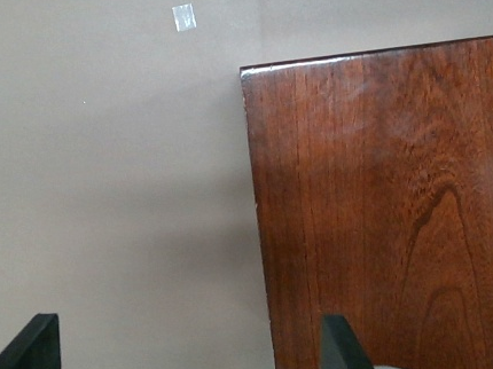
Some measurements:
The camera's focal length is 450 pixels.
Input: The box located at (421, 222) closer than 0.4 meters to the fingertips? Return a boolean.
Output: true
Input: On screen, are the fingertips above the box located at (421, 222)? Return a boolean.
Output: false
